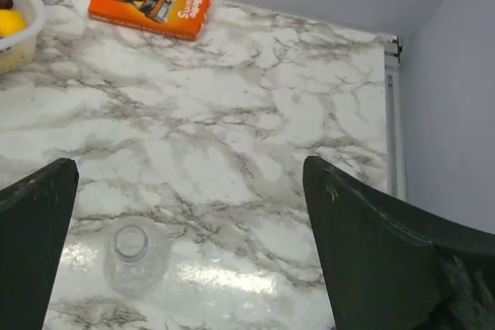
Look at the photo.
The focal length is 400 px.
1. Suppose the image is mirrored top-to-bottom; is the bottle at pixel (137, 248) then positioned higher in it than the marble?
Yes
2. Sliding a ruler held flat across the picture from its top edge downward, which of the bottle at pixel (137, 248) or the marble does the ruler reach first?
The marble
